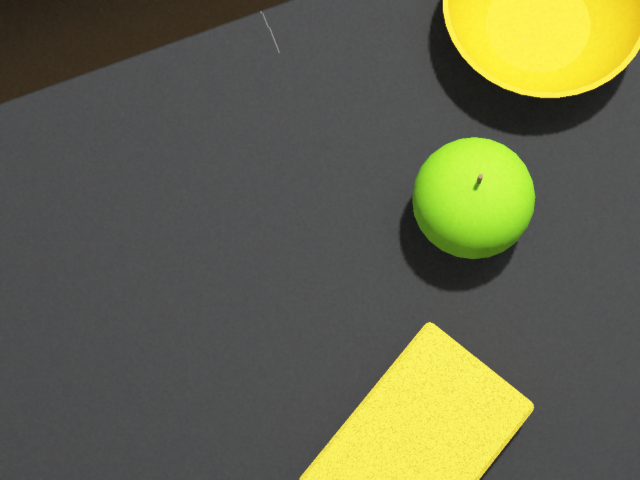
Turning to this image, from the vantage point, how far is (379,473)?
1.739 feet

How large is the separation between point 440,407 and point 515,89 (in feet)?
0.584

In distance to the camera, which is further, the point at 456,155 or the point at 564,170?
the point at 564,170

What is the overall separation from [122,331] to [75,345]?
0.090 feet

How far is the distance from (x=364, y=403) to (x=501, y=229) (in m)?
0.115

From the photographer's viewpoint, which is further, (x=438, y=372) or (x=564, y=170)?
(x=564, y=170)

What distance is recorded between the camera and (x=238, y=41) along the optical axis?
2.035ft

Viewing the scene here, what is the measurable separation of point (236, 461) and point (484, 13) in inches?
11.61

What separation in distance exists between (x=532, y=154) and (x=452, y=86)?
6.1cm

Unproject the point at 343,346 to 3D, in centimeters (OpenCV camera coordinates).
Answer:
(1.3, 5.9, 57.3)

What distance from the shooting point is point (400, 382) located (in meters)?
0.541

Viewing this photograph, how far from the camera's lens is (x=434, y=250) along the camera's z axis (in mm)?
584

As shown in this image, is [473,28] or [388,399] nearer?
[388,399]

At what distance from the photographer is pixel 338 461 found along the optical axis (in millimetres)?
533

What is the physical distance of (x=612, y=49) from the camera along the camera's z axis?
591 millimetres

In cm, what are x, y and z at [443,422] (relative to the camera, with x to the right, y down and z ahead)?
(6.4, 9.4, 53.5)

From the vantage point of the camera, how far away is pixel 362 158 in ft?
1.965

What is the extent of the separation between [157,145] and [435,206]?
6.86 inches

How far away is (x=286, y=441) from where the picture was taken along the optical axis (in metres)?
0.562

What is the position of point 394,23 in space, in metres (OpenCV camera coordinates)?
(0.044, -0.129, 0.618)

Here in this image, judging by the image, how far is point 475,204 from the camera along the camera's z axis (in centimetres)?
52.8
